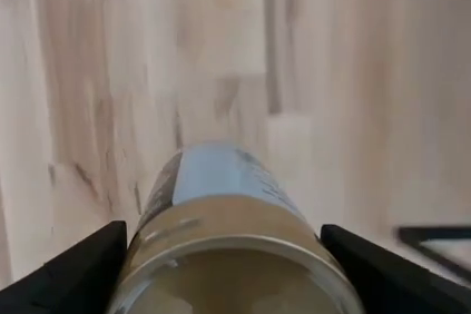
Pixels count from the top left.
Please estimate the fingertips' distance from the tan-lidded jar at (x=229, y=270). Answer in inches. Roughly 1.4 in
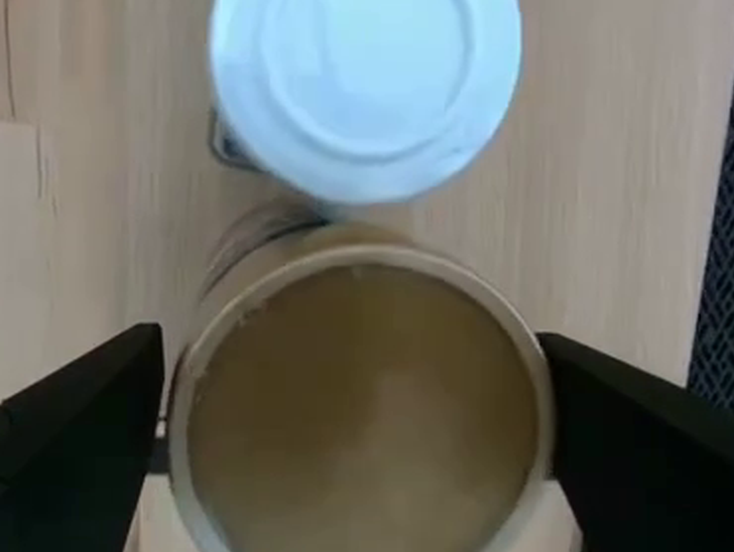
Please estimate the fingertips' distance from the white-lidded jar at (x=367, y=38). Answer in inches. Roughly 2.0 in
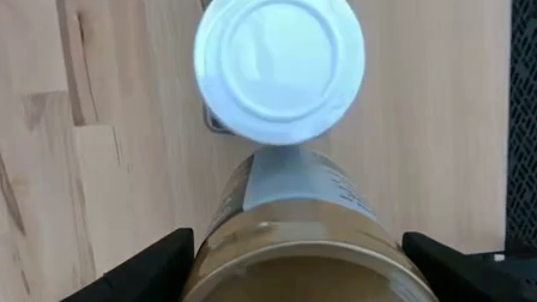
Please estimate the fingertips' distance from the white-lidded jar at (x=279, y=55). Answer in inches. Roughly 2.1 in
